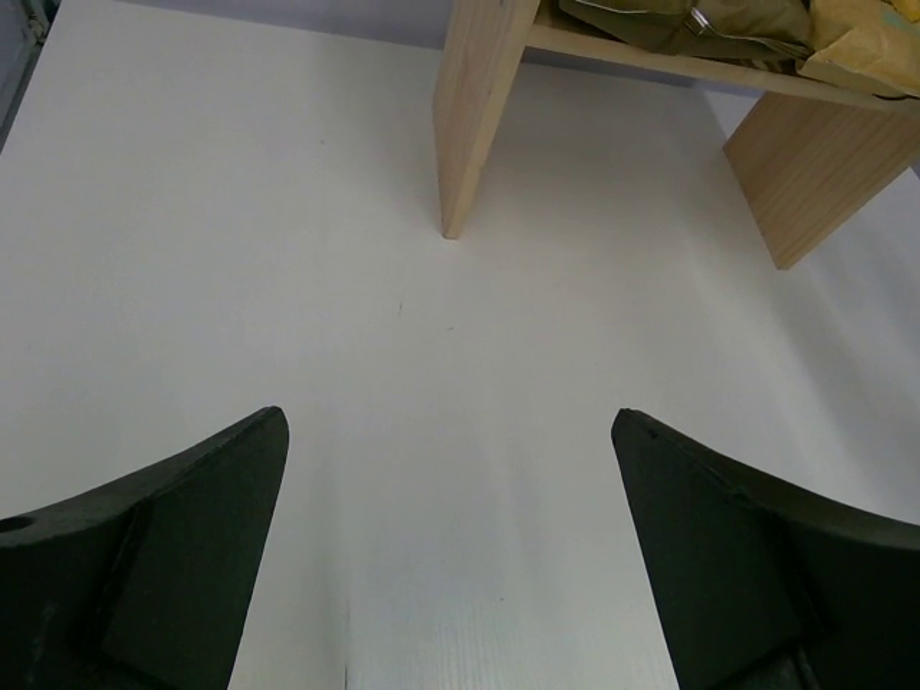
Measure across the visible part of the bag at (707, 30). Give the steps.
Physical span ≈ 13.9 cm
Opposite edges: (601, 30), (810, 30)
Span in pixels = 810 - 601 = 209 px
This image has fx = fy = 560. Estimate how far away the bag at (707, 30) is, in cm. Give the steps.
Depth = focal length × physical span / span in pixels = 560 × 13.9 / 209 = 37.2 cm
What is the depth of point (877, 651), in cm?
6.1
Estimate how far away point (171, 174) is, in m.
0.502
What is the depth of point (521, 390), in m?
0.472
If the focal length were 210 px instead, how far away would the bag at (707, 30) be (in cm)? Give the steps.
Depth = focal length × physical span / span in pixels = 210 × 13.9 / 209 = 14.0 cm
